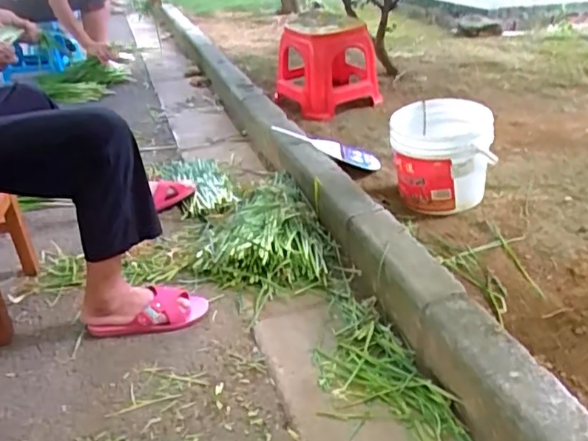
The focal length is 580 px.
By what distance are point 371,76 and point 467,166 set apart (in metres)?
0.815

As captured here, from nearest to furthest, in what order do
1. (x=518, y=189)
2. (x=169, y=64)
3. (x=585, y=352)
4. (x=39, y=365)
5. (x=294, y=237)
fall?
(x=585, y=352) < (x=39, y=365) < (x=294, y=237) < (x=518, y=189) < (x=169, y=64)

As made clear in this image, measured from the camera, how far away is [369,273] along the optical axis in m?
1.175

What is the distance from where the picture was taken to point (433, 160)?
49.82 inches

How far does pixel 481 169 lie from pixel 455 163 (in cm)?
8.8

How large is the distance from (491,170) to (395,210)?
0.318 meters

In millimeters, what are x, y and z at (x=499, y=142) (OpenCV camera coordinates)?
(599, -227, 1695)

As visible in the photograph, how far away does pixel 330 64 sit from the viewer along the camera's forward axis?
1.917m

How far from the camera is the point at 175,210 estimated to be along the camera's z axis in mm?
1541

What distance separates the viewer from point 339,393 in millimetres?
963

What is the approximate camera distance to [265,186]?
1.471 meters

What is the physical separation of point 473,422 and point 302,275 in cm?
49.0

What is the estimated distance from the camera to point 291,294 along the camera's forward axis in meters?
1.221

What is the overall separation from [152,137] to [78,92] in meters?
0.429

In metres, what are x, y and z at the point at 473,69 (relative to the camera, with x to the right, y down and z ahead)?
(0.689, -0.577, 2.231)

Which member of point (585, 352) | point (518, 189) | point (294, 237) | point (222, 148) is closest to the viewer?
point (585, 352)

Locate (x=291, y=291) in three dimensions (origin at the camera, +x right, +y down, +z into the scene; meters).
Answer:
(-0.005, 0.150, 1.222)

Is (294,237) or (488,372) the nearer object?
(488,372)

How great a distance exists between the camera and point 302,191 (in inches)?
58.05

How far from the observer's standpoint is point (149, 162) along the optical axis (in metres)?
1.798

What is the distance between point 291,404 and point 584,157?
1.107 metres

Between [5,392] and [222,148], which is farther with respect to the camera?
[222,148]

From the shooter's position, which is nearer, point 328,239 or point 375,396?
point 375,396
